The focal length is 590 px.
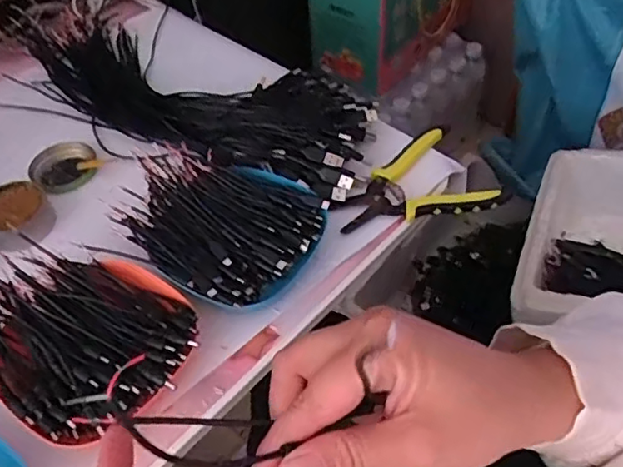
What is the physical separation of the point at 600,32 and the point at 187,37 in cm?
54.5

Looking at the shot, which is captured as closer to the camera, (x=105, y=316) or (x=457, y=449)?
(x=457, y=449)

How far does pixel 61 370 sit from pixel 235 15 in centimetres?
99.2

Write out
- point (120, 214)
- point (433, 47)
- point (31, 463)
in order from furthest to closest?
point (433, 47) → point (120, 214) → point (31, 463)

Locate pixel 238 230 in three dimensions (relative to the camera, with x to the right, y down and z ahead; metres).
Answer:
(-0.062, -0.003, 0.505)

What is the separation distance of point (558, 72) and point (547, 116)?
0.078 meters

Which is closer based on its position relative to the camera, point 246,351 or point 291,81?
point 246,351

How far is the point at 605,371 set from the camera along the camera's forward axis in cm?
27.8

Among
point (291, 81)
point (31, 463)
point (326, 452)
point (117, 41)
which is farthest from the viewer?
point (117, 41)

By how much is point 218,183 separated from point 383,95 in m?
0.648

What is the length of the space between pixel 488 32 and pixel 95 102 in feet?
2.793

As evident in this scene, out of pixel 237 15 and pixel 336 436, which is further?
pixel 237 15

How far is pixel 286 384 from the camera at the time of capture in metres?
0.269

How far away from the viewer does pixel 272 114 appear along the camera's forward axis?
0.594 m

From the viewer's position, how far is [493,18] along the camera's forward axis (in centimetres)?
117.8

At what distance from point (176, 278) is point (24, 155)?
283 millimetres

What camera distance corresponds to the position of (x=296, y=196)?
52.5 centimetres

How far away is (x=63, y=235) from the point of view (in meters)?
0.503

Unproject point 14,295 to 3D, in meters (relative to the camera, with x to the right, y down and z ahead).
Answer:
(-0.228, 0.047, 0.456)

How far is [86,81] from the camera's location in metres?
0.693

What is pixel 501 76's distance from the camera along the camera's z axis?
4.207 ft

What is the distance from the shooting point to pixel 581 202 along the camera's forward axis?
0.811 m

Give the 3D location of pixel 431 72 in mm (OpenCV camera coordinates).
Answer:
(232, -310, 1137)
